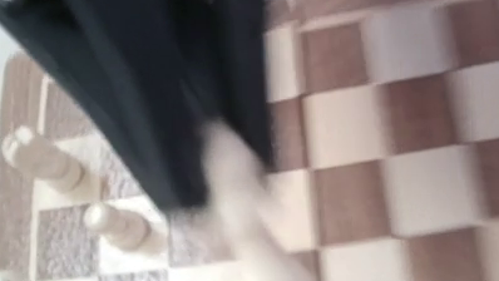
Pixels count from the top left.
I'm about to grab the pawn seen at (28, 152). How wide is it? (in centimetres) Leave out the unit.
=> 1.5
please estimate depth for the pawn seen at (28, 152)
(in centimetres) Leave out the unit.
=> 23.0
